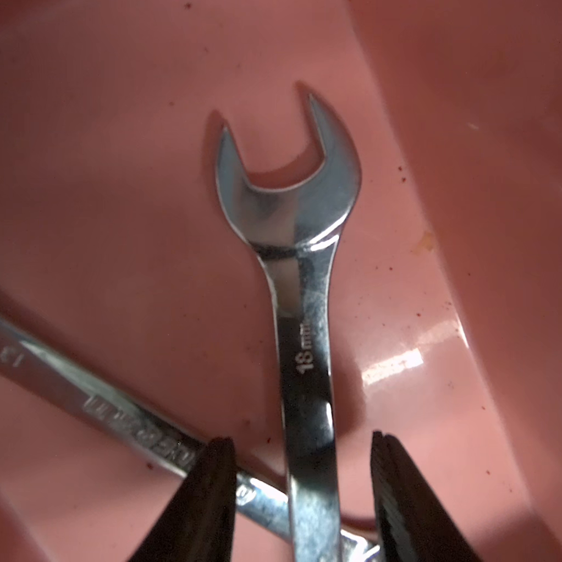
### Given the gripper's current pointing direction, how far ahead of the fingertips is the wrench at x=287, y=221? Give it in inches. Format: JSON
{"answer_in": 0.9}

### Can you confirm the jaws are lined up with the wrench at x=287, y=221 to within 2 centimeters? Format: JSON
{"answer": false}

